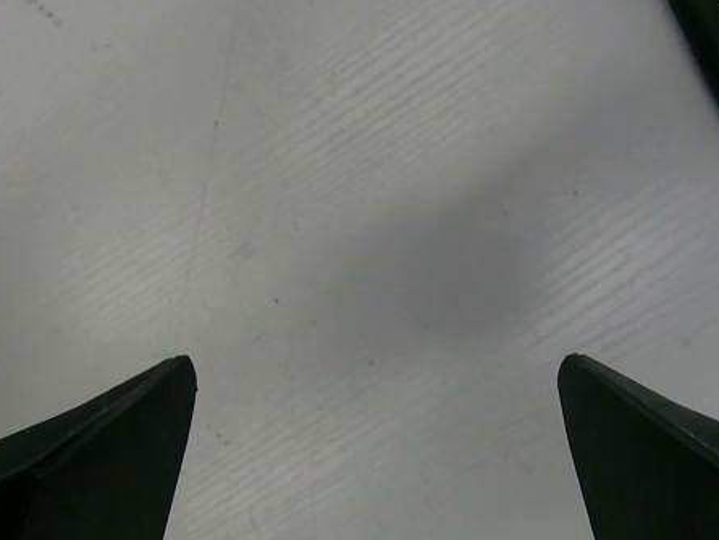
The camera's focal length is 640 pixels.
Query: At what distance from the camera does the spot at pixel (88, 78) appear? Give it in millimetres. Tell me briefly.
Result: Maybe 249mm.
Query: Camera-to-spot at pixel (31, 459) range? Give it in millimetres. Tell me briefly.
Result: Maybe 86mm.
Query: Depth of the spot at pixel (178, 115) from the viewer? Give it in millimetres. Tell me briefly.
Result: 247mm from the camera.
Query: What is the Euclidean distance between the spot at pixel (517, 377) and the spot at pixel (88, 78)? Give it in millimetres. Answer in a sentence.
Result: They're about 204mm apart.
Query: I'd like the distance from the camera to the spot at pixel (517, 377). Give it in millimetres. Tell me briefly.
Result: Estimated at 248mm.
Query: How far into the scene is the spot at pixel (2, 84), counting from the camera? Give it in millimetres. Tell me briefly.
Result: Roughly 255mm.
